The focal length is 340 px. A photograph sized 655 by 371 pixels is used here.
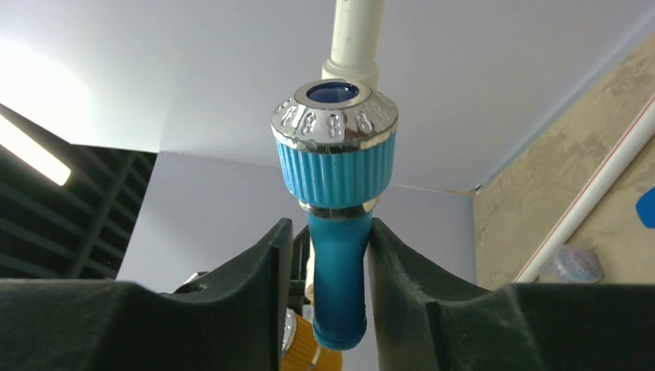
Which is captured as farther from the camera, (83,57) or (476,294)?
(83,57)

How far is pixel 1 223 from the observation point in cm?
175.2

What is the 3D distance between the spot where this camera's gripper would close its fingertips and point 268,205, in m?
0.795

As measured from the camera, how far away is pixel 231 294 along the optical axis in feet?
0.222

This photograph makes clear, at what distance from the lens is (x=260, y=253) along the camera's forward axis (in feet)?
0.328

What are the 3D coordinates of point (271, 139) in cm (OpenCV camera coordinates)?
(-15.6, -12.9, 83.8)

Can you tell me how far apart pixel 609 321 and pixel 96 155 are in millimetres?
2841

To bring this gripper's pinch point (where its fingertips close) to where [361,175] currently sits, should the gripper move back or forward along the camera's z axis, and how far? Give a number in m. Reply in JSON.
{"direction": "back", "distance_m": 0.054}

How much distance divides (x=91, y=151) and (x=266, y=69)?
2.240 m

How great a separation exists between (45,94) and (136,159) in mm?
2146

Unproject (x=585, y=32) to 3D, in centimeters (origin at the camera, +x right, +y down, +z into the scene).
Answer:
(36.0, -22.6, 47.3)

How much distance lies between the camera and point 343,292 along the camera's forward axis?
0.406 ft

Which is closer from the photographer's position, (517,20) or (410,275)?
(410,275)

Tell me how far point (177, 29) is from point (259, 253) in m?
0.591

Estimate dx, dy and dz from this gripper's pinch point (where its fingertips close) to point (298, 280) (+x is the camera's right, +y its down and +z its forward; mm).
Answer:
(-39, 88, 240)

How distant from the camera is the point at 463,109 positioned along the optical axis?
650mm

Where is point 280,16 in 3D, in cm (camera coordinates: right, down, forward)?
(-8.2, -26.9, 51.5)

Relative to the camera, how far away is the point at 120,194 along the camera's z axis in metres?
2.573

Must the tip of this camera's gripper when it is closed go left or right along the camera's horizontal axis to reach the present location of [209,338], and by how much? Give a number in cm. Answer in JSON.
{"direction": "left", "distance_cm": 1.9}

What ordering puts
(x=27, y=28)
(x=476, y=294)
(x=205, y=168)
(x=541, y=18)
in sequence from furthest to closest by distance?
(x=205, y=168), (x=27, y=28), (x=541, y=18), (x=476, y=294)

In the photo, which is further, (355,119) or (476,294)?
(355,119)

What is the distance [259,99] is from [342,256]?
64.2cm

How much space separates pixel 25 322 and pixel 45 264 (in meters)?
2.683

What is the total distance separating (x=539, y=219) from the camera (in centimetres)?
61.0

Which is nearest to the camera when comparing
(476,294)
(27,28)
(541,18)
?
(476,294)

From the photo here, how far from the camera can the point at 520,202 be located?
68.1cm

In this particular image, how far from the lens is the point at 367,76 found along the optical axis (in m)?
0.181
